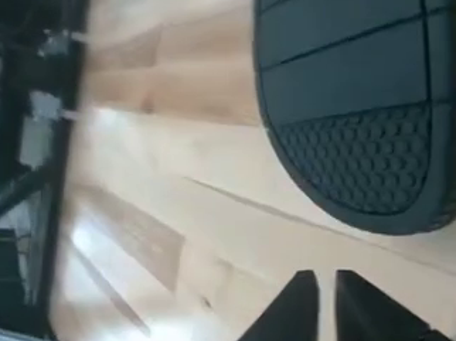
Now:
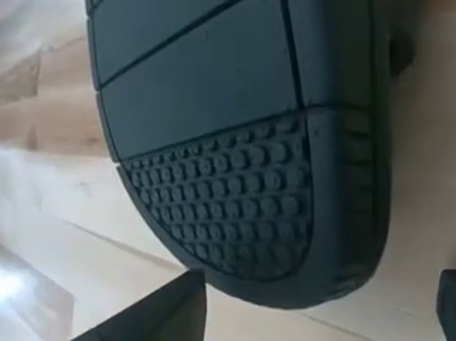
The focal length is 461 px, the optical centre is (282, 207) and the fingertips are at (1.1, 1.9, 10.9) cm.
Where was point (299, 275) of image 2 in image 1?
[410, 210]
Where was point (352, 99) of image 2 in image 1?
out of view
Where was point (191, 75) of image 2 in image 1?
[344, 68]
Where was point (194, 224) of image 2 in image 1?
[332, 173]
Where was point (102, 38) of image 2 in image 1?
[267, 35]
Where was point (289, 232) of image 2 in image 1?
[408, 181]
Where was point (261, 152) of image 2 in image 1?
[395, 127]
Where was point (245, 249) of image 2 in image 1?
[371, 192]
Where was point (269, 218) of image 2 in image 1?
[394, 171]
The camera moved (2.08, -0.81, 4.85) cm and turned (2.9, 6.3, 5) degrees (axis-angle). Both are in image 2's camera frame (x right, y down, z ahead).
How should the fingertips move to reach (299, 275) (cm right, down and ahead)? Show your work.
Match in image 1: (410, 210)
Lens distortion: small
Corrected for the turn = (410, 210) rotated by (-2.9, -6.3, -5) degrees = (358, 224)
Parallax in x = 358 - 299 = 59 px
Pixels from centre = 358 - 282 = 76 px
Depth = (focal length * move right - pixels from centre * move ahead) / parallax = (461 * 2.08 - 76 * 4.85) / 59 = (958.88 - 368.6) / 59 = 590.28 / 59 = 10.0 cm
Right of the camera = (x - centre x) * depth / focal length = (299 - 282) * 10.0 / 461 = 0.4 cm
Down from the camera = (y - centre y) * depth / focal length = (275 - 207) * 10.0 / 461 = 1.5 cm
Offset = (right, down, depth) - fingertips = (0.4, 1.5, 10.0) - (1.1, 1.9, 10.9) = (-0.7, -0.4, -0.9) cm
Between the fingers? yes
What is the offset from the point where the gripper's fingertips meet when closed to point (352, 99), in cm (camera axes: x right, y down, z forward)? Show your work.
Match in image 1: out of view, so can't triangulate
Depth ≈ 7.8 cm
Right of the camera = (x - centre x) * depth / focal length = (352 - 282) * 7.8 / 461 = 1.2 cm
Down from the camera = (y - centre y) * depth / focal length = (99 - 207) * 7.8 / 461 = -1.8 cm
Offset = (right, down, depth) - fingertips = (1.2, -1.8, 7.8) - (1.1, 1.9, 10.9) = (0.1, -3.7, -3.1) cm
Between the fingers? no
